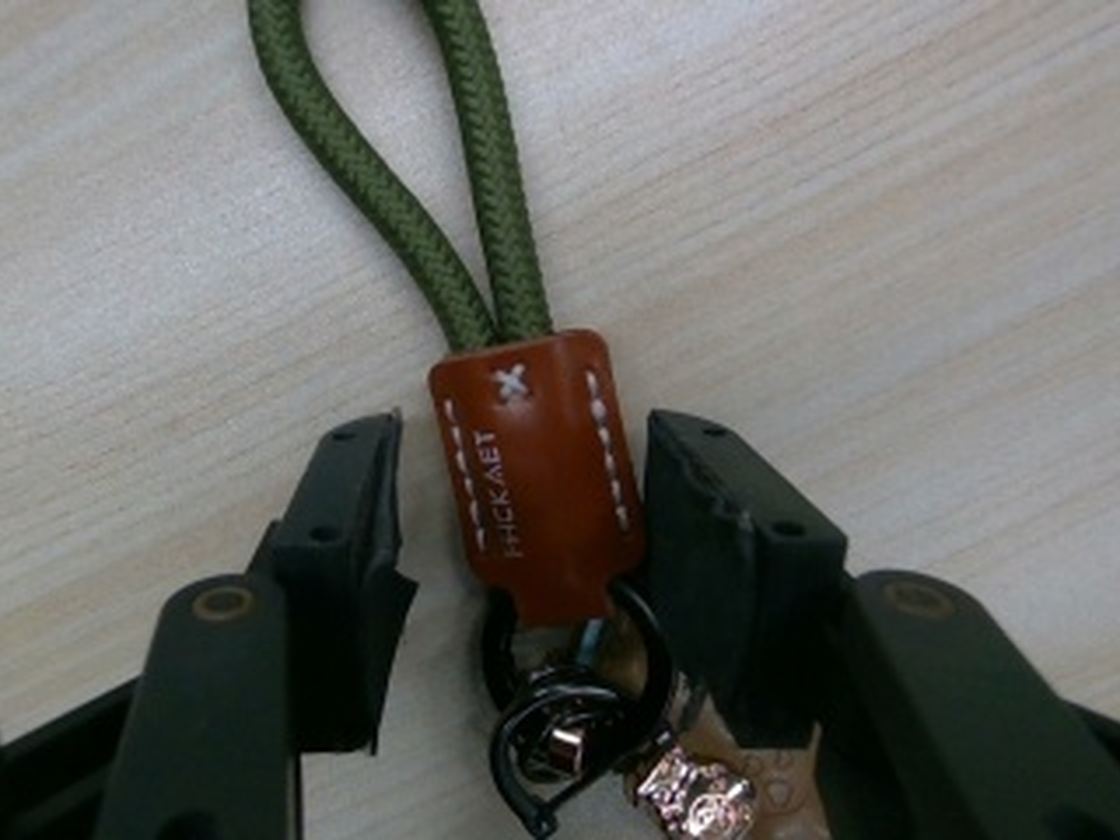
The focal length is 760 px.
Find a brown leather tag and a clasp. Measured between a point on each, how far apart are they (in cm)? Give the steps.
Brown leather tag: pixel (544, 474), depth ≈ 9.8 cm
Clasp: pixel (579, 701), depth ≈ 9.3 cm
Offset across the image ≈ 2.8 cm
Depth offset = 9.8 − 9.3 = 0.5 cm
Straight-line distance = √(offset across the image² + depth offset²) = √(2.8² + 0.5²) = 2.8 cm
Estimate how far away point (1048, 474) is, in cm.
11.3
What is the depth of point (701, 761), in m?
0.105
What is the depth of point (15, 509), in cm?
11.0
